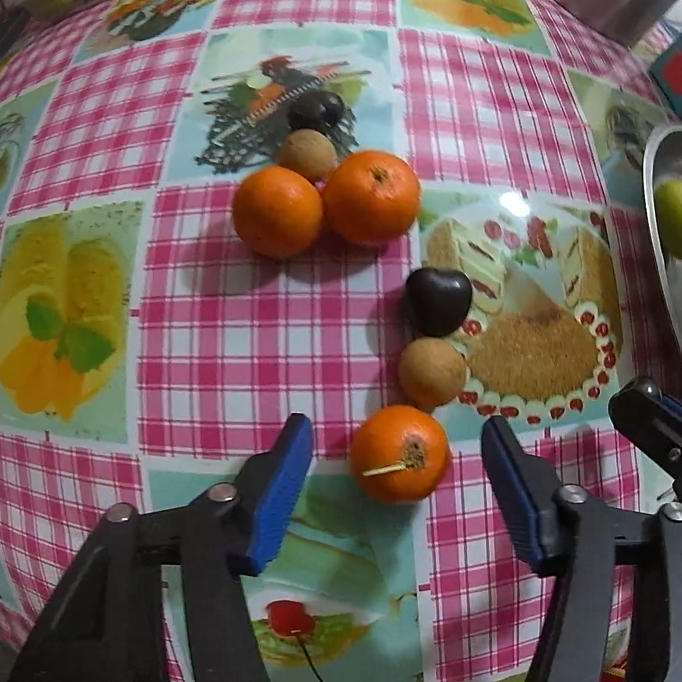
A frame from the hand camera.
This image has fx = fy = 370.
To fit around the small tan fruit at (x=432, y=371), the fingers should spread 2.6 centimeters.
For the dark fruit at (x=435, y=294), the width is 2.5 centimeters.
